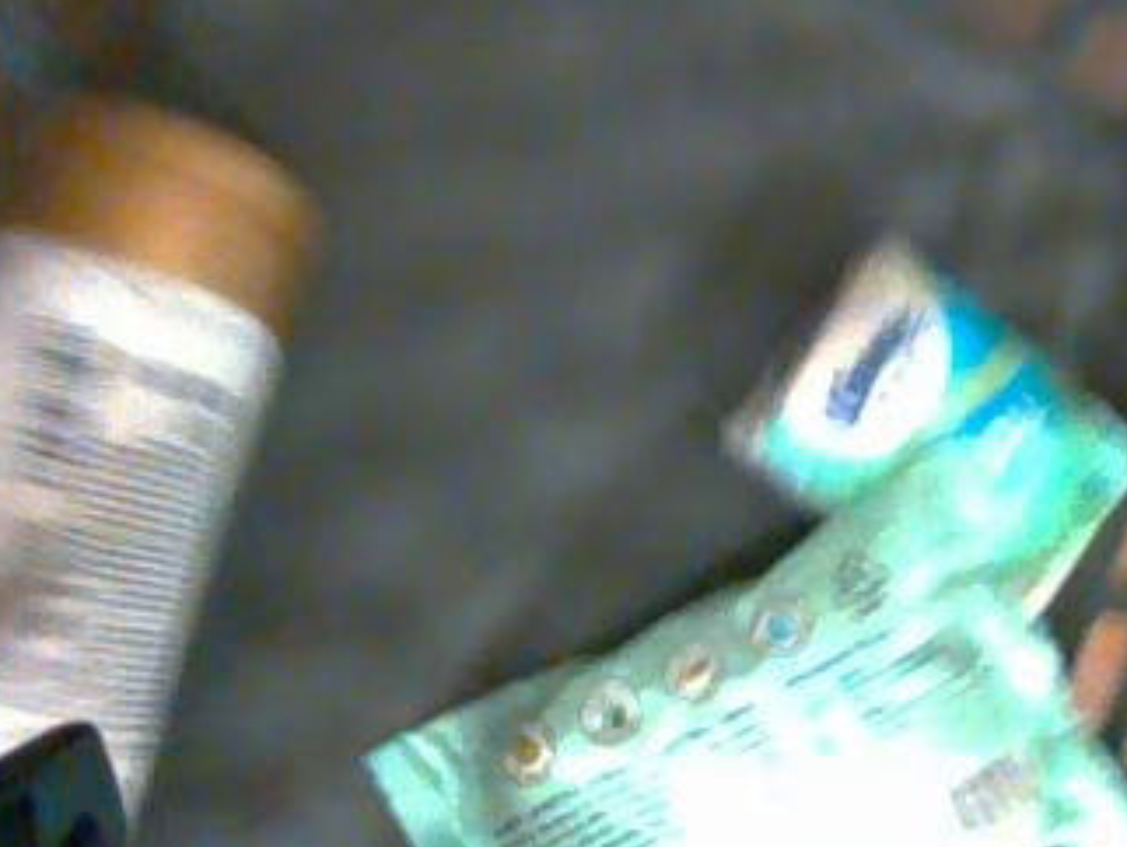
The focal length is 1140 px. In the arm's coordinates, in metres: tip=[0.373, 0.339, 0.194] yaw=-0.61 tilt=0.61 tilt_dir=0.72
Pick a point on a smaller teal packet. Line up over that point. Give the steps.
Smaller teal packet: at (915, 397)
Going straight down, the gripper lands at: (558, 620)
Offset right in the image ~ 0.079 m
Offset up in the image ~ 0.051 m
Image right, in the arm's axes = (cos(yaw), sin(yaw)) = (cos(-0.61), sin(-0.61)) = (0.820, -0.573)
Image up, in the arm's axes = (-sin(yaw), cos(yaw)) = (0.573, 0.820)
Move = offset right * image right + offset up * image up = 0.079 * (0.820, -0.573) + 0.051 * (0.573, 0.820) = (0.094, -0.003) m
Goal = tip + move = (0.373, 0.339) + (0.094, -0.003) = (0.467, 0.336) m
Length of the move = sqrt(0.094**2 + (-0.003)**2) = 0.094 m
Lined up before moving (within 0.02 m)? 0.094 >= 0.02, so no
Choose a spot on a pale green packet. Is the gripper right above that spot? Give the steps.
Pale green packet: at (775, 803)
Going straight down, the gripper lands at: (558, 620)
Offset right in the image ~ 0.044 m
Offset up in the image ~ -0.035 m
Image right, in the arm's axes = (cos(yaw), sin(yaw)) = (cos(-0.61), sin(-0.61)) = (0.820, -0.573)
Image up, in the arm's axes = (-sin(yaw), cos(yaw)) = (0.573, 0.820)
Move = offset right * image right + offset up * image up = 0.044 * (0.820, -0.573) + (-0.035) * (0.573, 0.820) = (0.016, -0.054) m
Goal = tip + move = (0.373, 0.339) + (0.016, -0.054) = (0.389, 0.285) m
Length of the move = sqrt(0.016**2 + (-0.054)**2) = 0.056 m
Lined up (within 0.02 m)? 0.056 >= 0.02, so no
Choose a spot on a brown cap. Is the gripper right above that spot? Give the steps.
Brown cap: at (169, 208)
Going straight down, the gripper lands at: (558, 620)
Offset right in the image ~ -0.079 m
Offset up in the image ~ 0.082 m
Image right, in the arm's axes = (cos(yaw), sin(yaw)) = (cos(-0.61), sin(-0.61)) = (0.820, -0.573)
Image up, in the arm's axes = (-sin(yaw), cos(yaw)) = (0.573, 0.820)
Move = offset right * image right + offset up * image up = -0.079 * (0.820, -0.573) + 0.082 * (0.573, 0.820) = (-0.018, 0.113) m
Goal = tip + move = (0.373, 0.339) + (-0.018, 0.113) = (0.355, 0.452) m
Length of the move = sqrt((-0.018)**2 + 0.113**2) = 0.114 m
Lined up (within 0.02 m)? 0.114 >= 0.02, so no
